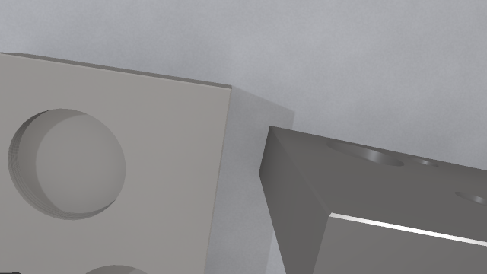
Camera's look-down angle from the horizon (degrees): 78 deg
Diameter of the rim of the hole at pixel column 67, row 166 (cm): 3.9cm
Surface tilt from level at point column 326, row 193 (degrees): 90 deg
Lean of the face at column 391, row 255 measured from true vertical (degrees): 90 deg
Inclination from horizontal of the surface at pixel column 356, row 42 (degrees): 0 deg
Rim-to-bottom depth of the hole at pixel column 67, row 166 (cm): 0.6cm
